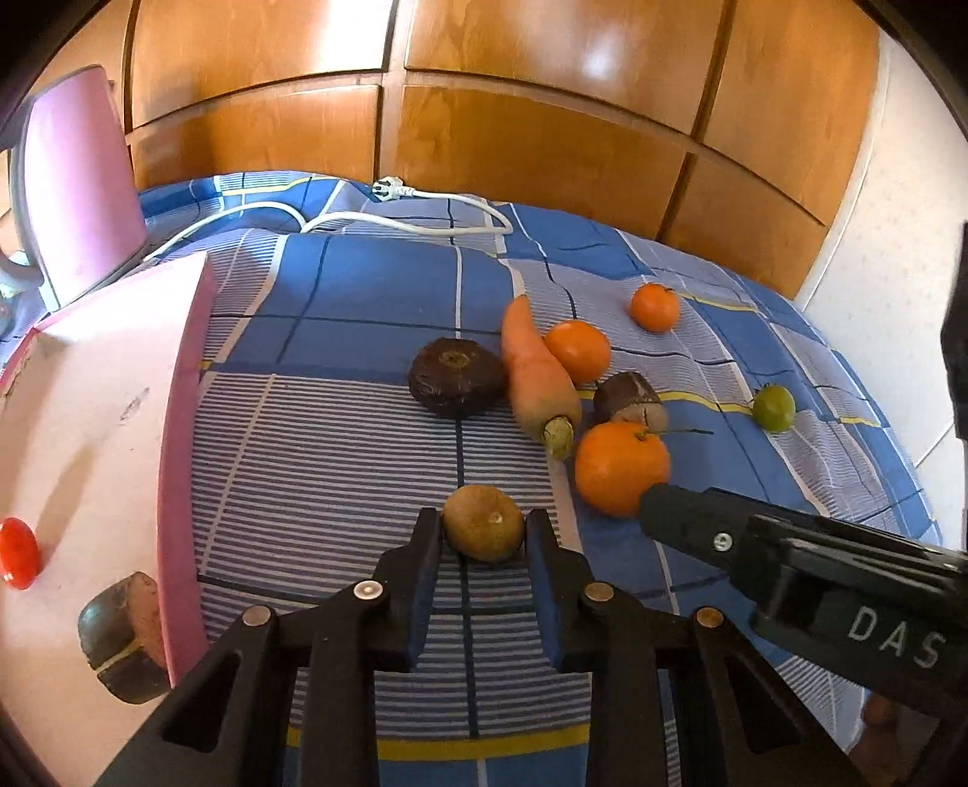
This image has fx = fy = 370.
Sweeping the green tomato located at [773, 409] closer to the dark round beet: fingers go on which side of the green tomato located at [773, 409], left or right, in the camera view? right
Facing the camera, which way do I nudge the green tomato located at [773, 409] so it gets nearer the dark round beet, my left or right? right
